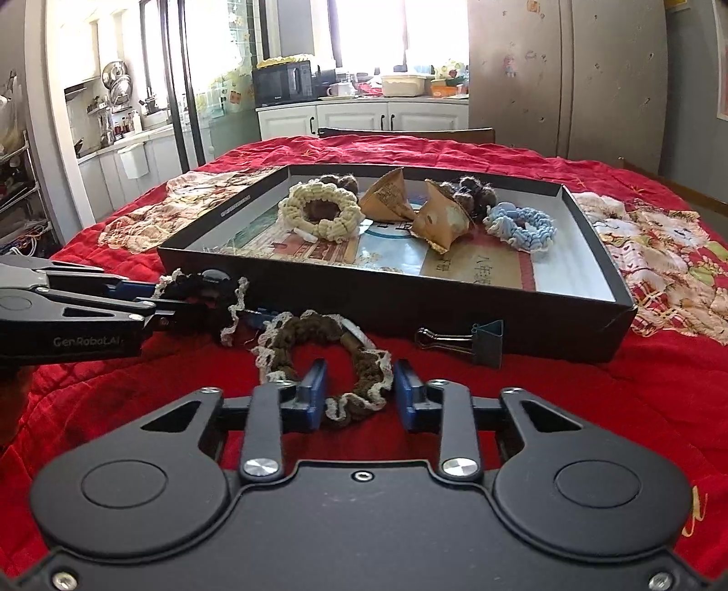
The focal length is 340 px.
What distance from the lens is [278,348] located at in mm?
161

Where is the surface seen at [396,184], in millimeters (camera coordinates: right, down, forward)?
(30, -92, 294)

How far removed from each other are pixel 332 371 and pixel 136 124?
396.1cm

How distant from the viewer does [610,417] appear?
0.420 ft

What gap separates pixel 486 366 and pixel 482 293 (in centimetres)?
4.1

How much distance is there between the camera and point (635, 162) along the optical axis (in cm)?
102.4

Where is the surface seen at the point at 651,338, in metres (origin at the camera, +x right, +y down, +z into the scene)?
(0.194, 0.035, 0.164)

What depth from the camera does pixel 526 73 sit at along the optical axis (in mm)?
1050

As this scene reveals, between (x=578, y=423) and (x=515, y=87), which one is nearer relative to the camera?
(x=578, y=423)

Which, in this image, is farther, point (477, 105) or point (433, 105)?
point (433, 105)

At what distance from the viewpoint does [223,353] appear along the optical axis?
0.190 m

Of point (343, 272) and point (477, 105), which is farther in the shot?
point (477, 105)

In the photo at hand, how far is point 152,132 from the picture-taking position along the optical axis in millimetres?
2189

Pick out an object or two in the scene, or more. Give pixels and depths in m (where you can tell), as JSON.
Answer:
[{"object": "black scrunchie", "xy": [205, 291], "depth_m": 0.193}, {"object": "cream scrunchie", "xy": [319, 214], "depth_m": 0.298}, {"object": "box", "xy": [455, 314], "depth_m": 0.171}, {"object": "brown scrunchie", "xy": [314, 330], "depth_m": 0.185}, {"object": "blue scrunchie", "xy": [523, 230]}, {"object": "binder clip", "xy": [482, 339], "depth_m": 0.162}]

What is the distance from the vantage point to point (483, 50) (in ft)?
3.497

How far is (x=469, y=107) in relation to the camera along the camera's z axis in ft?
4.035

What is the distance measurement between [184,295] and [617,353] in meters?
0.270

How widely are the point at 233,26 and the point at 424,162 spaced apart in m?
2.215
